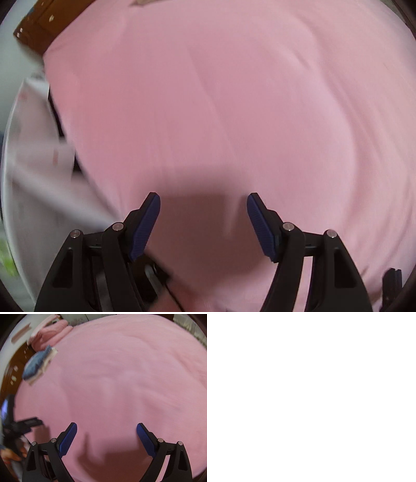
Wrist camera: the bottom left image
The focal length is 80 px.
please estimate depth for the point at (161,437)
approx. 0.11 meters
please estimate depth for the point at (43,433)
approx. 0.20 meters
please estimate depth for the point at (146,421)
approx. 0.13 meters
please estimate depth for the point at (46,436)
approx. 0.19 meters
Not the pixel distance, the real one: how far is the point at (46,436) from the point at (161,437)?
approx. 0.32 meters
